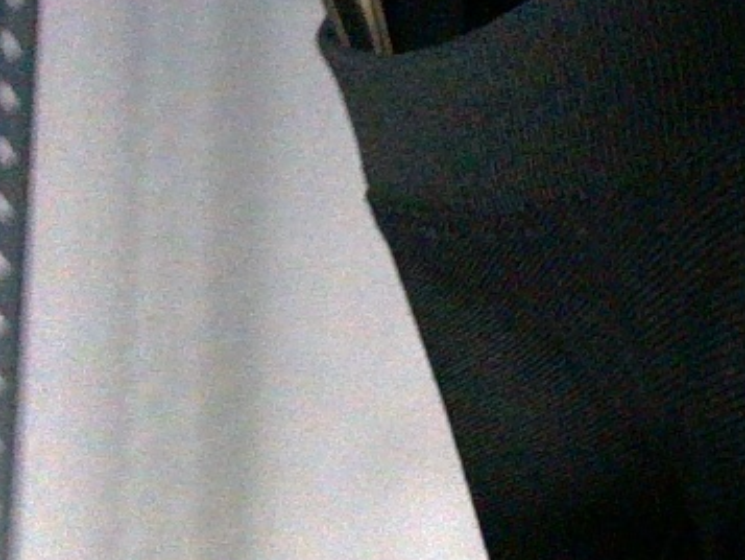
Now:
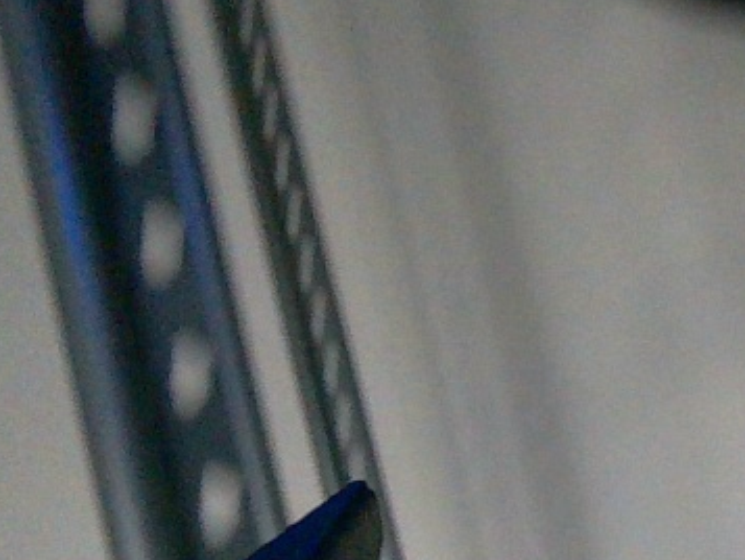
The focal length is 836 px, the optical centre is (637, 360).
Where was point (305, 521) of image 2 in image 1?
on the gripper
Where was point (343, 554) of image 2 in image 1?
on the gripper
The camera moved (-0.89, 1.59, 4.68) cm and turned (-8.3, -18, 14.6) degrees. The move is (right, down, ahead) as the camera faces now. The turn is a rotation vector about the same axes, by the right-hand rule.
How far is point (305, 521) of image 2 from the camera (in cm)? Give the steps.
In image 1: it moves with the camera, so can't triangulate
Estimated depth ≈ 8.8 cm
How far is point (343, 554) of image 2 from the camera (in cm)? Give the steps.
In image 1: it moves with the camera, so can't triangulate
Estimated depth ≈ 8.7 cm
